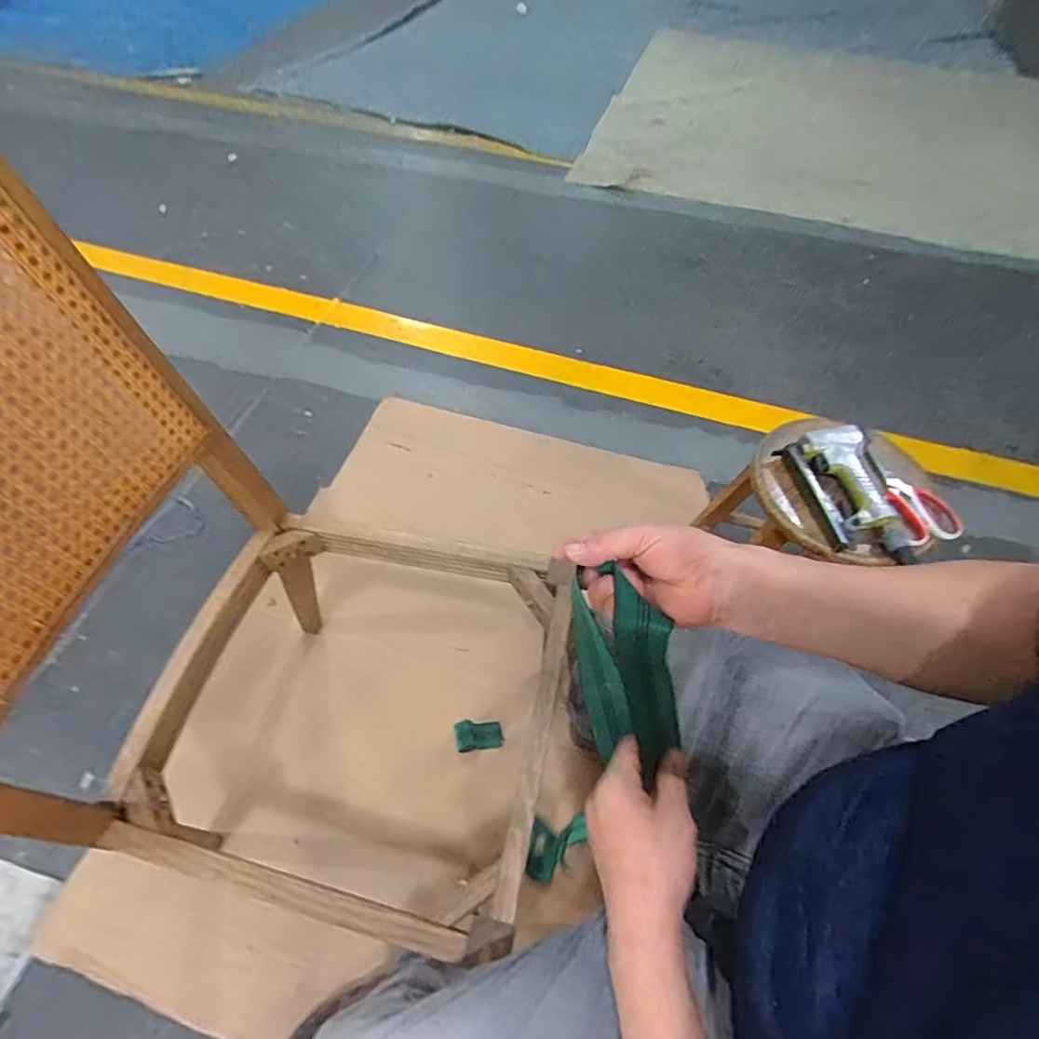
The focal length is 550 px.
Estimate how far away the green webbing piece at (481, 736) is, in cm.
102.6
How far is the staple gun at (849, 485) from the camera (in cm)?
79.3
